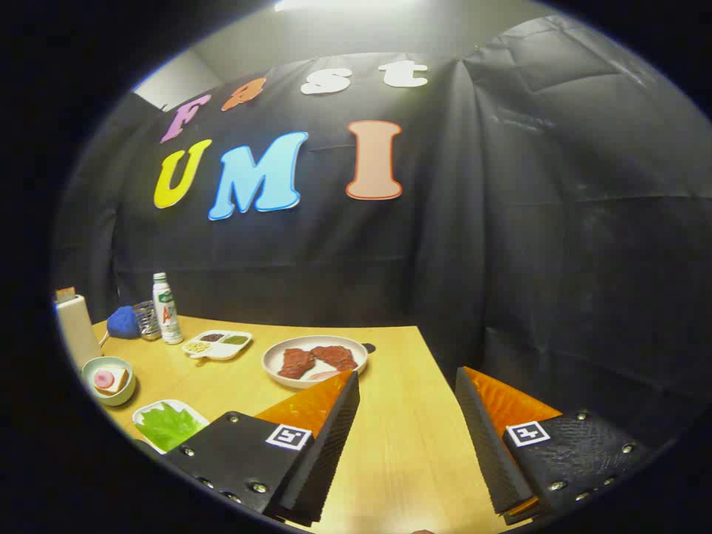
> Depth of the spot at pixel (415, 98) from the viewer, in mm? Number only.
651
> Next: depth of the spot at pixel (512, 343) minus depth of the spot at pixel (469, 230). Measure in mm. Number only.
-141
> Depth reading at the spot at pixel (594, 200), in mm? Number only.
316
